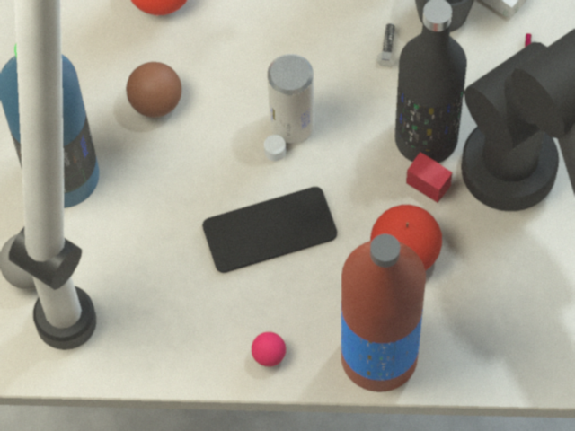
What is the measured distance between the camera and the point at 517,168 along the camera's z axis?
2.45 metres

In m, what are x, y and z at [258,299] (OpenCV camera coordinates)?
(-0.034, 0.097, 2.470)

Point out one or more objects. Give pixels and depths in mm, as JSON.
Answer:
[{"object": "cylinder", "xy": [275, 147], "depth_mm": 2526}, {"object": "ball", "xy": [154, 89], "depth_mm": 2514}]

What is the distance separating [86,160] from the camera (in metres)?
2.46

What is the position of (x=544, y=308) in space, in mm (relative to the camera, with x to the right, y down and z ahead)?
(295, 107, 2458)

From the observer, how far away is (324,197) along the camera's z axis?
2513 mm

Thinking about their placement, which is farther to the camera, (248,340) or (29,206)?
(248,340)

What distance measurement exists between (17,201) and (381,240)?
0.56 meters

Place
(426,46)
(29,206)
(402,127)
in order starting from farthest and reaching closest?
(402,127), (426,46), (29,206)

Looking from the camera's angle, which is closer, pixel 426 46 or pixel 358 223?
pixel 426 46

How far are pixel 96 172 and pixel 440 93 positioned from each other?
0.43 metres

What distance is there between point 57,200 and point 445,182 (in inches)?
20.66

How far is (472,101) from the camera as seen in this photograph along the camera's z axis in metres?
2.36

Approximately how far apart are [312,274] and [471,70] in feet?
1.08

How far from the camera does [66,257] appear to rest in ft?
7.39

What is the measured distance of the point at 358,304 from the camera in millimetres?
2210

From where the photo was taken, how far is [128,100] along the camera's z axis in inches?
99.90

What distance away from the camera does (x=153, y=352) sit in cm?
244.6
